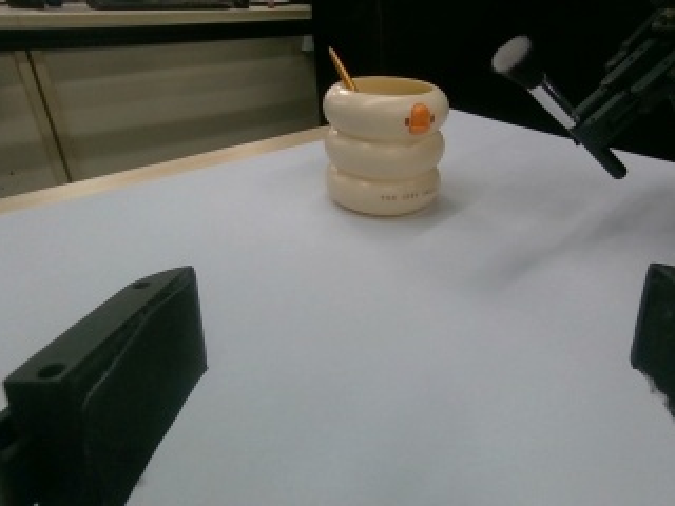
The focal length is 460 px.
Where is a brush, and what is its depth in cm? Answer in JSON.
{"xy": [545, 85], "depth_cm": 30.0}
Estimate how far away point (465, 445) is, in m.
0.197
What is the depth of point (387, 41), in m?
1.468
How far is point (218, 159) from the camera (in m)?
0.552
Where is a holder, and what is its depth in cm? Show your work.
Position in the image: (384, 148)
Opposite edges: (325, 145), (444, 145)
Apparent size = 444 - 325 = 119 px
Physical size ≈ 9.6 cm
Depth = focal length × physical size / apparent size = 460 × 9.6 / 119 = 37.1 cm
